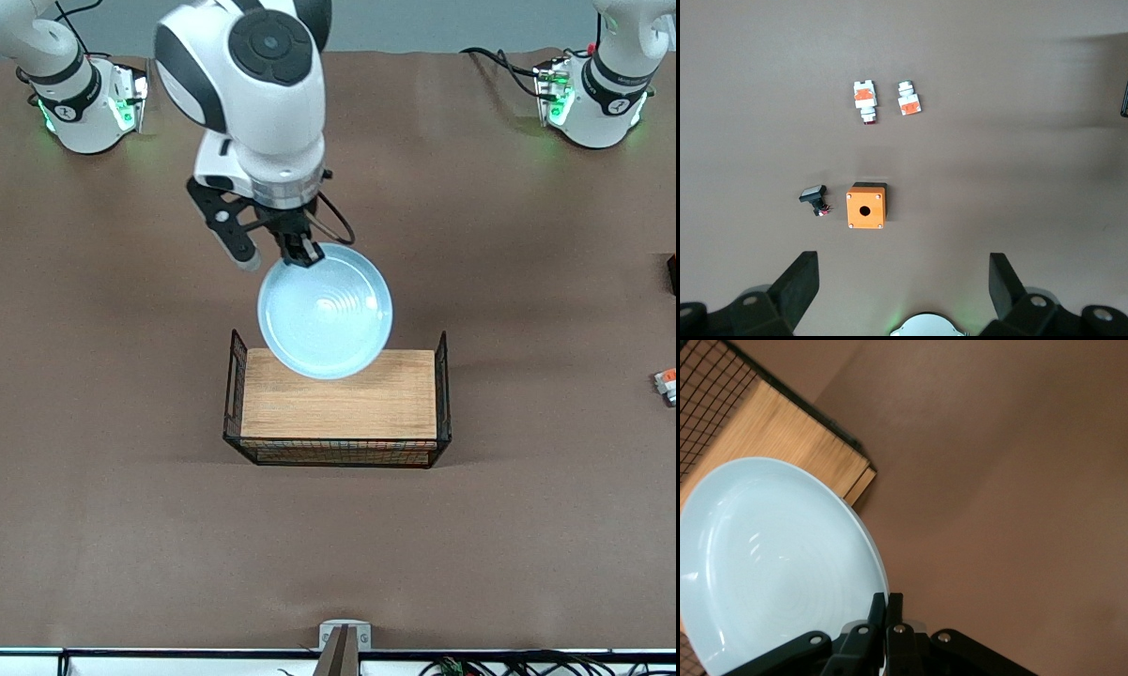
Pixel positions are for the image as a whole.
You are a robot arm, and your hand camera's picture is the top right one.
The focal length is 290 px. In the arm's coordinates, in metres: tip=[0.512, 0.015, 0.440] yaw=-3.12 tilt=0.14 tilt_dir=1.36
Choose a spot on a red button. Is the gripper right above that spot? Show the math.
Red button: pixel (865, 99)
Spot straight below the gripper: (923, 142)
Error right in the image ≈ -0.108 m
Error up in the image ≈ 0.088 m
Image right, in the arm's axes = (cos(yaw), sin(yaw)) = (cos(-3.12), sin(-3.12)) = (-1.000, -0.022)
Image up, in the arm's axes = (-sin(yaw), cos(yaw)) = (0.022, -1.000)
Move = error right × image right + error up × image up = -0.108 × (-1.000, -0.022) + 0.088 × (0.022, -1.000) = (0.110, -0.086) m
Goal = tip + move = (0.512, 0.015) + (0.110, -0.086) = (0.622, -0.071) m
Distance to move = √(0.110² + (-0.086)²) = 0.140 m
Lined up (within 0.02 m)? 0.140 ≥ 0.02, so no
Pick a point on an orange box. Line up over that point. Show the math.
Orange box: pixel (865, 206)
Spot straight below the gripper: (923, 142)
Error right in the image ≈ -0.119 m
Error up in the image ≈ -0.123 m
Image right, in the arm's axes = (cos(yaw), sin(yaw)) = (cos(-3.12), sin(-3.12)) = (-1.000, -0.022)
Image up, in the arm's axes = (-sin(yaw), cos(yaw)) = (0.022, -1.000)
Move = error right × image right + error up × image up = -0.119 × (-1.000, -0.022) + (-0.123) × (0.022, -1.000) = (0.116, 0.126) m
Goal = tip + move = (0.512, 0.015) + (0.116, 0.126) = (0.628, 0.141) m
Distance to move = √(0.116² + 0.126²) = 0.171 m
Lined up already (within 0.02 m)? 0.171 ≥ 0.02, so no
